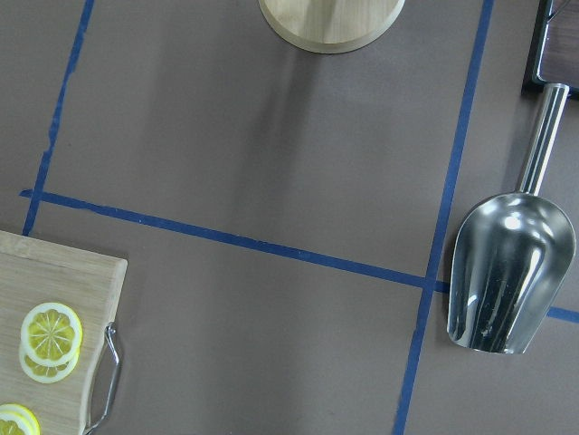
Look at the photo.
Depth to pixel <168, 75>, please. (in centimetres) Roughly is fine. Write numbers in words.
Forty-three centimetres.
Depth to pixel <379, 244>, please. (in centimetres) Roughly is fine. Write numbers in words.
Forty centimetres.
Depth to pixel <445, 275>, please. (in centimetres) Roughly is fine. Write numbers in words.
Thirty-nine centimetres.
Depth to pixel <326, 24>, please. (in centimetres) Roughly is fine. Write numbers in words.
Forty-one centimetres.
Depth to pixel <242, 206>, please. (in centimetres) Roughly is fine. Write numbers in words.
Forty-one centimetres.
Depth to pixel <221, 251>, please. (in centimetres) Roughly is fine. Write numbers in words.
Forty-one centimetres.
What is the true 3D distance from pixel <79, 256> to pixel <445, 275>? (in centimetres) Roughly is fine. Write numbers in words.
Thirty-five centimetres.
Tell me the distance from the viewpoint to pixel <79, 256>. (in centimetres) Roughly is fine. Write numbers in words.
Forty centimetres.
